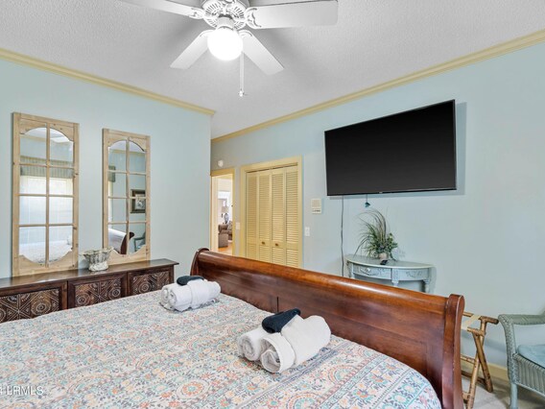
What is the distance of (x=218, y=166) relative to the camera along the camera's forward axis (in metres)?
5.29

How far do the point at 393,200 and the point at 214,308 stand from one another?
205 centimetres

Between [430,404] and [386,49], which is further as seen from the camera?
[386,49]

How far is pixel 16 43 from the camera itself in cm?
236

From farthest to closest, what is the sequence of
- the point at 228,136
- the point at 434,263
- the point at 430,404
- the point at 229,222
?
the point at 229,222
the point at 228,136
the point at 434,263
the point at 430,404

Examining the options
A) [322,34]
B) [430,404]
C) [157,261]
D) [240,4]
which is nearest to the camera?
[430,404]

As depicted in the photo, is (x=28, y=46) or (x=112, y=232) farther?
(x=112, y=232)

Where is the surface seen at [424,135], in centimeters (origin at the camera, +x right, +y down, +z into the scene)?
(135, -61, 260)

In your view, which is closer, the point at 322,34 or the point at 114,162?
the point at 322,34

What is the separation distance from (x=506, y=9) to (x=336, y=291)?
2.12 metres

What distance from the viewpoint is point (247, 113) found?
3.99 meters

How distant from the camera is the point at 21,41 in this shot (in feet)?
7.66

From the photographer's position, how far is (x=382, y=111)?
310 cm

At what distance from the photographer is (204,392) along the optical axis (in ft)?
3.49

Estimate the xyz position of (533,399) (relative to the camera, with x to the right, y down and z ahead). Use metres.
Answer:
(1.84, 1.37, 2.06)

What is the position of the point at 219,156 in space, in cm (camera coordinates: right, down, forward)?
(-95, -85, 529)

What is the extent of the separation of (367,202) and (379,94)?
115 centimetres

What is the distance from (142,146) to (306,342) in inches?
112

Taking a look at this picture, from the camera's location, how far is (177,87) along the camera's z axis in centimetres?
318

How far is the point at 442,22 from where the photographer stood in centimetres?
205

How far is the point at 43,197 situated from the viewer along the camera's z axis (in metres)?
2.69

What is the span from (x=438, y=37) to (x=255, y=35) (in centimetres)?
139

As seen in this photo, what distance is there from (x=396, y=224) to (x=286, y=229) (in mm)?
1546
